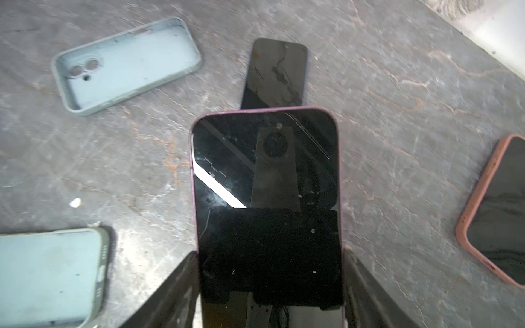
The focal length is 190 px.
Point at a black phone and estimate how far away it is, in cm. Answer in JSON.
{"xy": [274, 88], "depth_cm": 21.8}
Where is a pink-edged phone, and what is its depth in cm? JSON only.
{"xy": [265, 155], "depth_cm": 8.7}
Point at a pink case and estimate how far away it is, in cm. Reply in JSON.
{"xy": [465, 220], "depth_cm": 19.4}
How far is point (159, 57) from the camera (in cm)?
22.6
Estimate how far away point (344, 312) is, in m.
0.085
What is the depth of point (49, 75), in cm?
21.4
